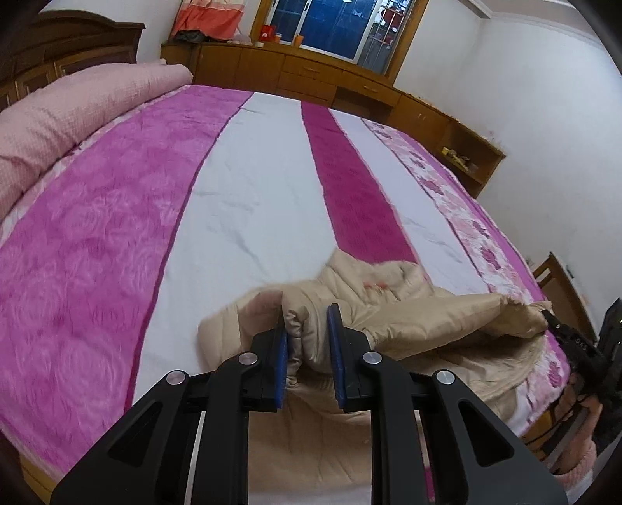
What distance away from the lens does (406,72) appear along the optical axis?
74.70 inches

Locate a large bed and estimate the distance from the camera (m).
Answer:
(241, 217), 0.403 m

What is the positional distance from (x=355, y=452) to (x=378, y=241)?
0.39 meters

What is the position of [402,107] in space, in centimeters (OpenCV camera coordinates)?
(88.4, -139.5, 184.0)

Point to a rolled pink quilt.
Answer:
[59,117]

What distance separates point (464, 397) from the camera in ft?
0.16

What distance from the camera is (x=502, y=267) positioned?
1.852 feet

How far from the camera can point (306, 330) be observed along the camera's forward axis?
0.10 metres

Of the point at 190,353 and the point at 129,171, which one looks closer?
the point at 190,353

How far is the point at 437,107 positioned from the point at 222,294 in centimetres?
298.7

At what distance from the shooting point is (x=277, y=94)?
5.718ft

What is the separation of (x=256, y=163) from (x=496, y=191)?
6.753 ft

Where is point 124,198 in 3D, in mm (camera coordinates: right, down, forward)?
(-350, -106, 348)

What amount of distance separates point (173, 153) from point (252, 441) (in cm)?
60.1

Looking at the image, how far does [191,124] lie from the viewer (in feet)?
2.05

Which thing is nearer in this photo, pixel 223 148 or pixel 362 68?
pixel 223 148

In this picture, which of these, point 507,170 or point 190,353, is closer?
point 190,353

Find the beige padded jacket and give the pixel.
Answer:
(409, 326)

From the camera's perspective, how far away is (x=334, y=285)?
32.6cm

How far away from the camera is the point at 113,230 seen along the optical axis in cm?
29.8
